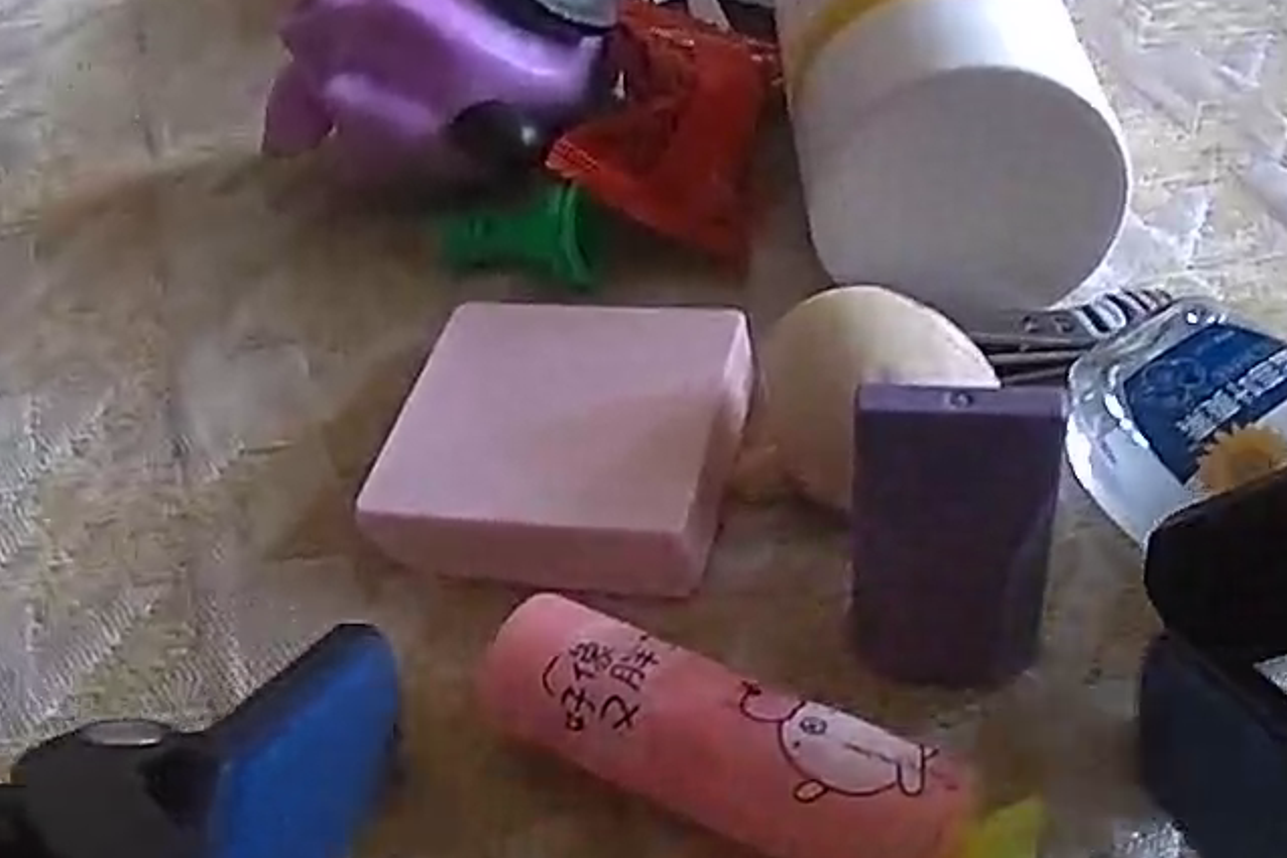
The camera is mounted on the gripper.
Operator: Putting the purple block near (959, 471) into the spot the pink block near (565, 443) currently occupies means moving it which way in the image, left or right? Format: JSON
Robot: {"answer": "left"}
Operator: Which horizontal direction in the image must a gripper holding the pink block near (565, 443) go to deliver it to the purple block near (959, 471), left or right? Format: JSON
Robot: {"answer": "right"}
